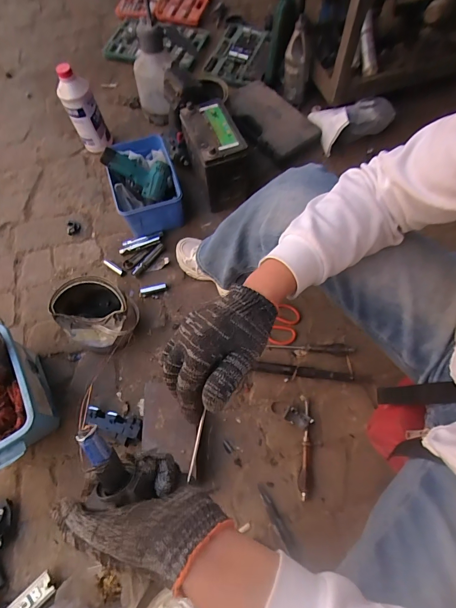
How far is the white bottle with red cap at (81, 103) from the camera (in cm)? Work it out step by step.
Opposite edges: (58, 64), (104, 150)
True size ≈ 28.2 cm
Apparent size = √((104 - 58)² + (150 - 64)²) = 98 px
Focal length ≈ 330 px
Depth = focal length · true size / apparent size = 330 · 28.2 / 98 = 95.0 cm
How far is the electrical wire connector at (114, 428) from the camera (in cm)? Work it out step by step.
Opposite edges: (85, 420), (142, 433)
True size ≈ 13.2 cm
Apparent size = √((142 - 85)² + (433 - 420)²) = 58 px
Depth = focal length · true size / apparent size = 330 · 13.2 / 58 = 75.1 cm
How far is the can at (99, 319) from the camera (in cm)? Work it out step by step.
Opposite edges: (56, 290), (131, 336)
True size ≈ 21.6 cm
Apparent size = √((131 - 56)² + (336 - 290)²) = 88 px
Depth = focal length · true size / apparent size = 330 · 21.6 / 88 = 81.0 cm
